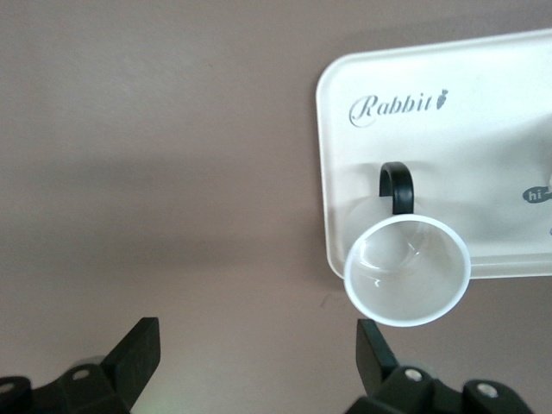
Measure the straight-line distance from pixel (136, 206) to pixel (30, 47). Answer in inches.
7.1 inches.
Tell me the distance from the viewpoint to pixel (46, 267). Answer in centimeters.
39.5 centimeters.
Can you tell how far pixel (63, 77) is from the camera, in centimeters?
32.8 centimeters.
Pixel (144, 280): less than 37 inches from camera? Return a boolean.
True
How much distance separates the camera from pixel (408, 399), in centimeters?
9.2 centimeters.
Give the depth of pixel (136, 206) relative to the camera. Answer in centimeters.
36.0 centimeters.
